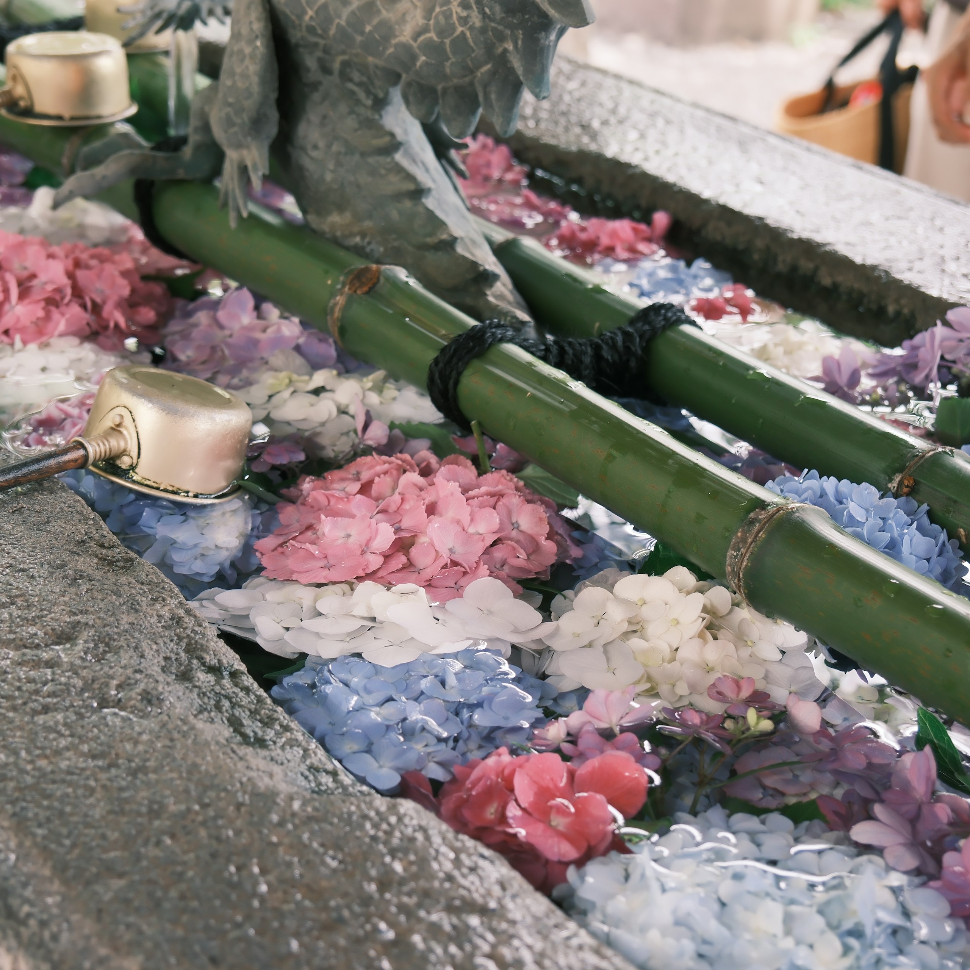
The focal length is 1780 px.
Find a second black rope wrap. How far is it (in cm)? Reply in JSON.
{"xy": [568, 355], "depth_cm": 102.6}
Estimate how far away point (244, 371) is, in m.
1.14
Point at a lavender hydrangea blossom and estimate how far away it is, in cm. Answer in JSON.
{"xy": [416, 711], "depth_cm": 85.1}
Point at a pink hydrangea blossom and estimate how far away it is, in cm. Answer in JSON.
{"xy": [414, 527], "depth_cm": 94.5}
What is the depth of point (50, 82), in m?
1.26
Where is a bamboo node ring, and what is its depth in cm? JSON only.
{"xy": [752, 540], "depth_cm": 85.7}
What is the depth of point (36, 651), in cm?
83.7
